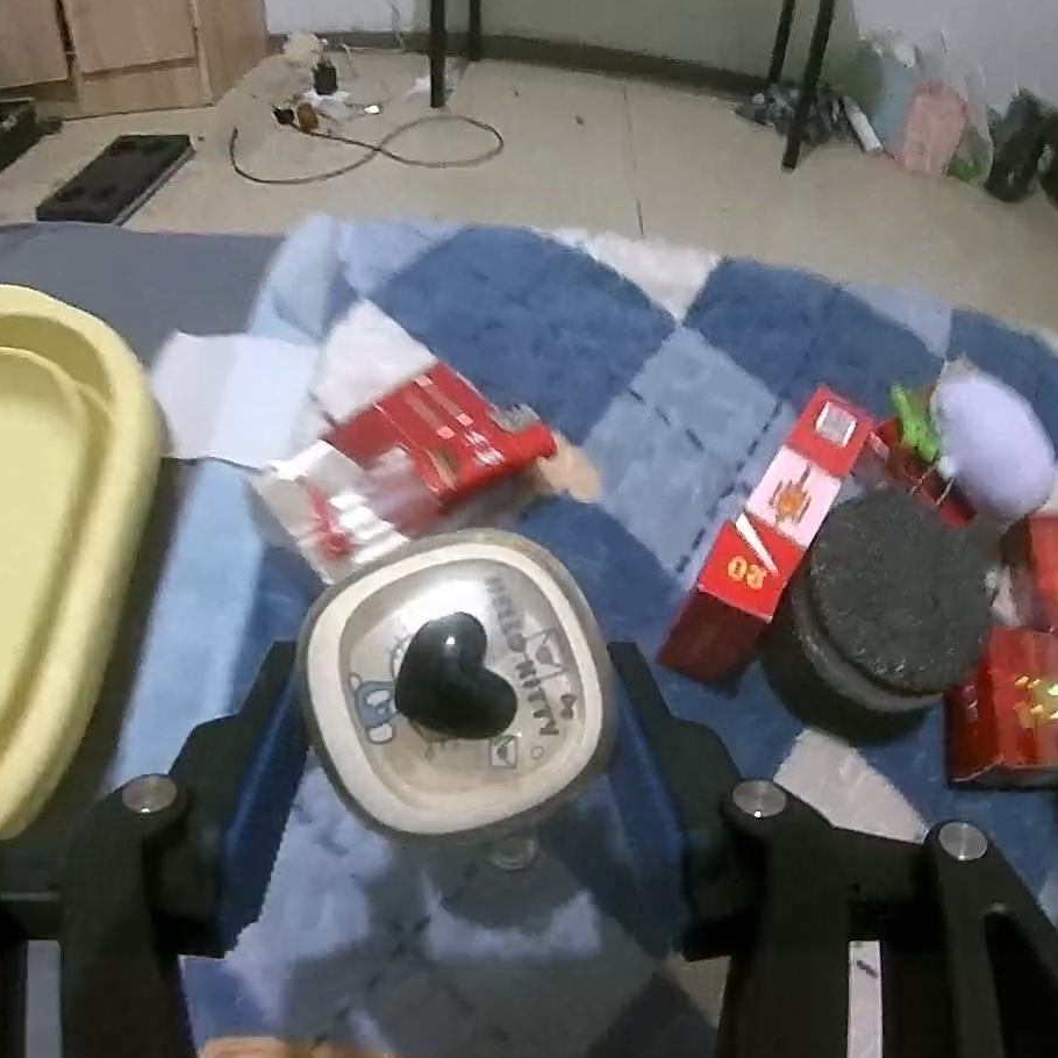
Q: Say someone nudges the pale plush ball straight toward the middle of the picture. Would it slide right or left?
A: left
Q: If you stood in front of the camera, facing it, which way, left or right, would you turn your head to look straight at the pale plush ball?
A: left
